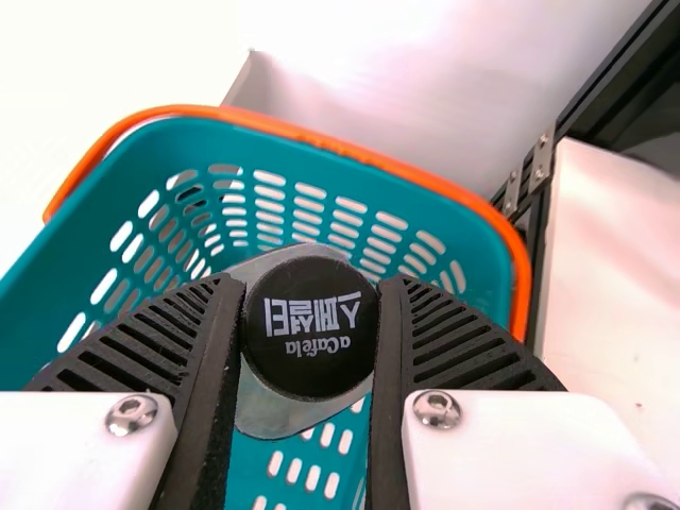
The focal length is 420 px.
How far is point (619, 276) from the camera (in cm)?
32.3
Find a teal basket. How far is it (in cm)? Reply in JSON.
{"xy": [192, 196], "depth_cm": 33.7}
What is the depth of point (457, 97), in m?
0.589
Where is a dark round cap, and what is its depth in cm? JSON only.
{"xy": [310, 312], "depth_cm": 11.2}
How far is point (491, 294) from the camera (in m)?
0.254
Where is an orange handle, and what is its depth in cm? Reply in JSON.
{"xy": [235, 116], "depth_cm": 29.2}
